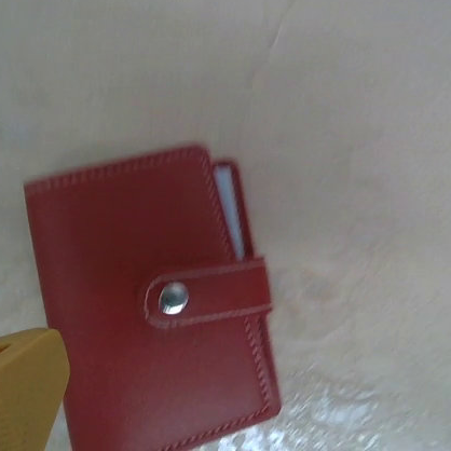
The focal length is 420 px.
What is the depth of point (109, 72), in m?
0.176
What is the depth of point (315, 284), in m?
0.175
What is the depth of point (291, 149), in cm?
18.0
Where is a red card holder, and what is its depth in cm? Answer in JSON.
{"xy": [158, 310], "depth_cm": 14.3}
